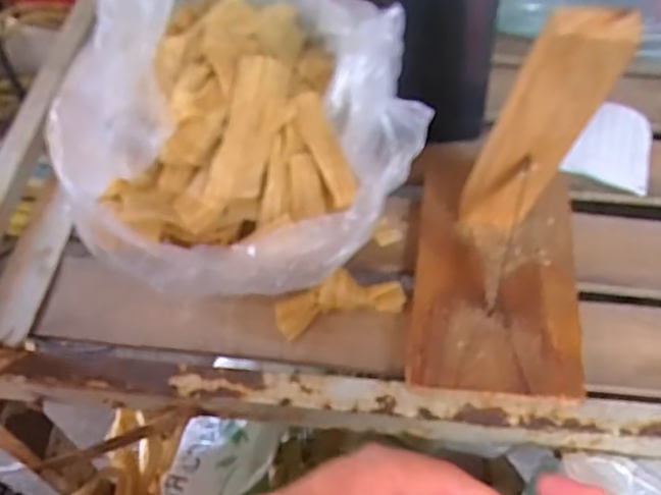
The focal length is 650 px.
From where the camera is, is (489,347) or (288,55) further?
(288,55)

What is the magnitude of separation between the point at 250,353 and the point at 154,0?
0.229 metres

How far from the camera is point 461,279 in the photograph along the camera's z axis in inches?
16.30

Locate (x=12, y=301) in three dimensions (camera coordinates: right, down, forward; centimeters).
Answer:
(-19.8, 3.4, 40.5)

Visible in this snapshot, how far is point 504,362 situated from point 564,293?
64 millimetres

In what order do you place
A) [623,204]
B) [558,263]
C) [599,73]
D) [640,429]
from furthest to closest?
[623,204] → [558,263] → [640,429] → [599,73]

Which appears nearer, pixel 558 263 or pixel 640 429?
pixel 640 429

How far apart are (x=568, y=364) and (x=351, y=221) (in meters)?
0.153

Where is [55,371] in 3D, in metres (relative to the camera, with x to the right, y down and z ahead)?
(-0.161, 0.073, 0.381)

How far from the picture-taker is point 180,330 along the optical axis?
0.405 meters

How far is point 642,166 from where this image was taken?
0.483 meters

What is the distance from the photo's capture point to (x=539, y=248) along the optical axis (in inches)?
16.76

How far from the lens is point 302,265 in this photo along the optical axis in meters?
0.383

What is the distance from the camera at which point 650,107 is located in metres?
0.528

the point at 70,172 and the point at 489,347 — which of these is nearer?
the point at 70,172

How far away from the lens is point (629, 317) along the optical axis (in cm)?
41.6

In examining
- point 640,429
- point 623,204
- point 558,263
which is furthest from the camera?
point 623,204

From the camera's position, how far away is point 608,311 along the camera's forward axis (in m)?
0.418

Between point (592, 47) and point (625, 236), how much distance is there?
0.196 m

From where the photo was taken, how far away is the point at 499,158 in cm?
37.3

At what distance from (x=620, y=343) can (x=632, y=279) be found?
48mm

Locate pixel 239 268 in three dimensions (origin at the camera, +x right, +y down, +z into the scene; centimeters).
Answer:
(-5.2, 1.2, 36.9)

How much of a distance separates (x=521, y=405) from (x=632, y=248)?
0.146m
